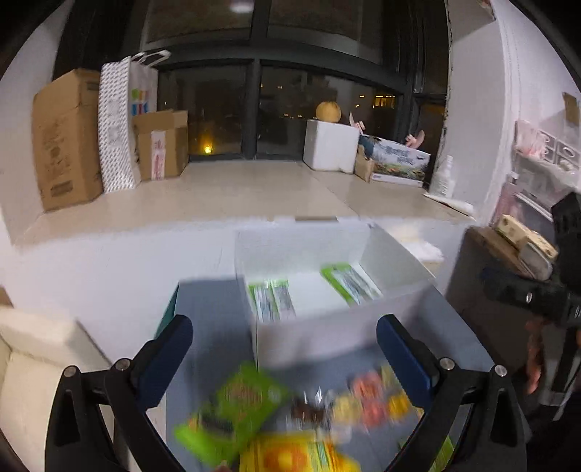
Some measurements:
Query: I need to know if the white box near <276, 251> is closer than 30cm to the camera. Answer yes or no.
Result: No.
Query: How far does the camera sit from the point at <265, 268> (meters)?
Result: ~0.436m.
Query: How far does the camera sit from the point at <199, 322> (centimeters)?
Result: ~34.2cm.
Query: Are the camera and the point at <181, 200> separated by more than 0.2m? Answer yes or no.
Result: Yes.
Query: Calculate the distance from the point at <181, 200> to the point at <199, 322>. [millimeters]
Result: ~267mm.
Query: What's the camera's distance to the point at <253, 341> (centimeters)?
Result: ~26.3cm.
